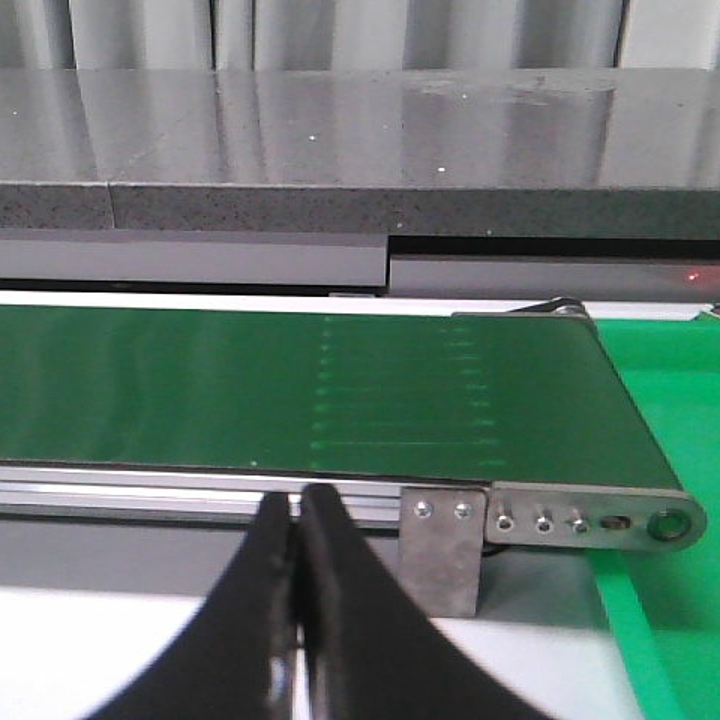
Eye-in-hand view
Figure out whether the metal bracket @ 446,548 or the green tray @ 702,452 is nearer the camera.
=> The metal bracket
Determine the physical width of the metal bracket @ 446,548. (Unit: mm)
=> Approximately 33 mm
